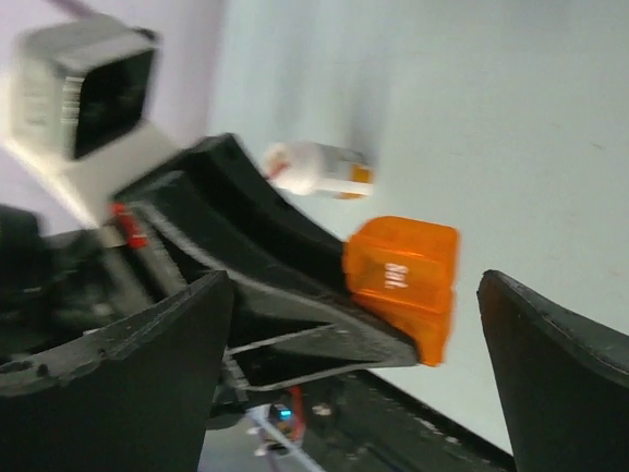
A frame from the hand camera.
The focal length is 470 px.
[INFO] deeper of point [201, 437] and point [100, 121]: point [100, 121]
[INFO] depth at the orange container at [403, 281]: 17 centimetres
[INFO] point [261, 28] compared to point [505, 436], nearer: point [505, 436]
